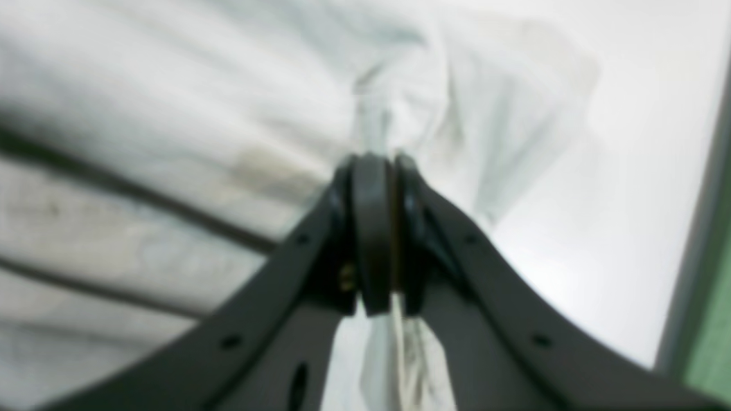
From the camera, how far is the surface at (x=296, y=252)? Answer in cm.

Around 8.2 cm.

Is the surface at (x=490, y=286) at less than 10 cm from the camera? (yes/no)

yes

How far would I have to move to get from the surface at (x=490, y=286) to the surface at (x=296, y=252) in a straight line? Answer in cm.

About 4.0 cm apart.

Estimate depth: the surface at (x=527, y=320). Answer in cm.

6.0 cm from the camera.

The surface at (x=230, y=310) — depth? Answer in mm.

About 67 mm from the camera.

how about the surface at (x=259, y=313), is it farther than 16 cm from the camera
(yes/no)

no

